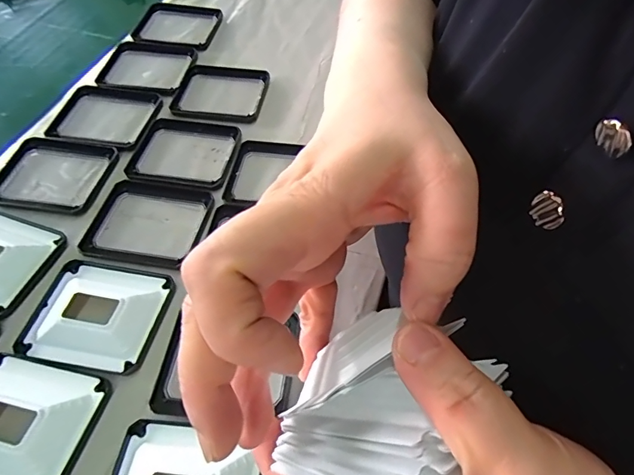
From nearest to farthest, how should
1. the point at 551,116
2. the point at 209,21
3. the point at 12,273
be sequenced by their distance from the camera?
the point at 551,116, the point at 12,273, the point at 209,21

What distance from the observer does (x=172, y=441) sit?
254 mm

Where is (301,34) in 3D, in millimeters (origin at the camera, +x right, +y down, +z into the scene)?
(-15, -227, 471)

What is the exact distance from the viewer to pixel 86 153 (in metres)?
0.381

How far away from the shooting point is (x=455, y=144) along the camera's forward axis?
13.6 cm

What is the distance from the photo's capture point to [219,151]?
0.378 metres

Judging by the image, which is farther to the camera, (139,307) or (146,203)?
(146,203)

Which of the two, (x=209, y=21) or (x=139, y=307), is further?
(x=209, y=21)

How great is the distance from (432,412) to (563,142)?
107mm

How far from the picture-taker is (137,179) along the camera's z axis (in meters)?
0.362

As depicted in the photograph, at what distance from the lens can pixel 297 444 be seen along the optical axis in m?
0.157

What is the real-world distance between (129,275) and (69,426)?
0.097 metres

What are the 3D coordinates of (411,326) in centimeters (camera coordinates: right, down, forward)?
(3.1, 2.9, 13.2)

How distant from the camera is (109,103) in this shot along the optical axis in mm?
411

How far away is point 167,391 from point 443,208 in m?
0.220

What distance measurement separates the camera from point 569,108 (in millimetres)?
142

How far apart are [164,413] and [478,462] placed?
0.203 m

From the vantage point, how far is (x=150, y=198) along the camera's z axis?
352 mm

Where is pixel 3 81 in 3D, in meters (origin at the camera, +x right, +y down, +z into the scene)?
(-0.308, -0.157, 0.463)

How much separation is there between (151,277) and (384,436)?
227 mm

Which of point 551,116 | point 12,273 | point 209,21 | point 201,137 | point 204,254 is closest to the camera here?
point 204,254

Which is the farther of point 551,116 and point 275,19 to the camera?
point 275,19

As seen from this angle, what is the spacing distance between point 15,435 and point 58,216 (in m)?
0.160
